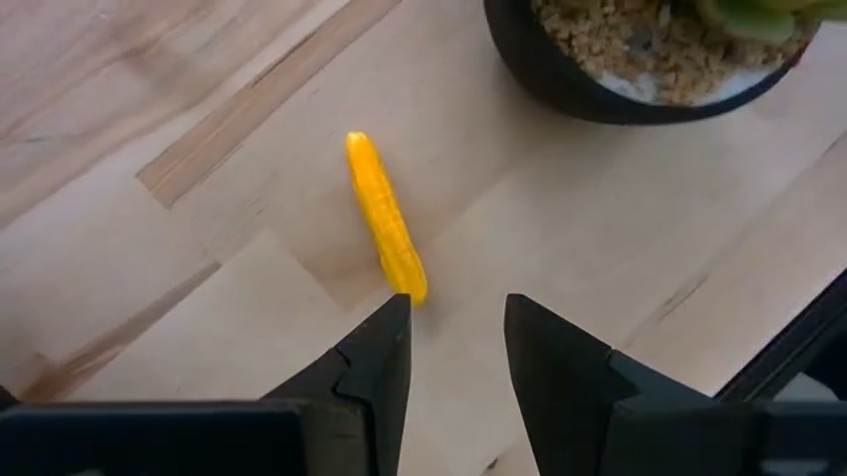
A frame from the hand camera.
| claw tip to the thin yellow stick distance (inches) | 2.3 |
